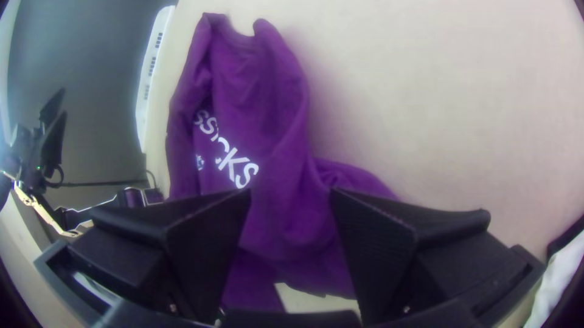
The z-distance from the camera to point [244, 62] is 21.4 cm.
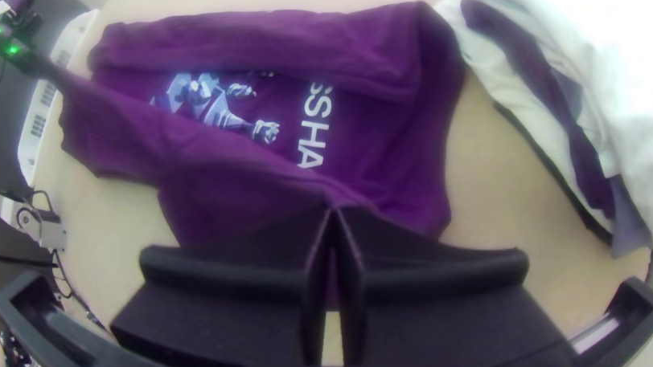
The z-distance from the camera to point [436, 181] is 22.7 cm.
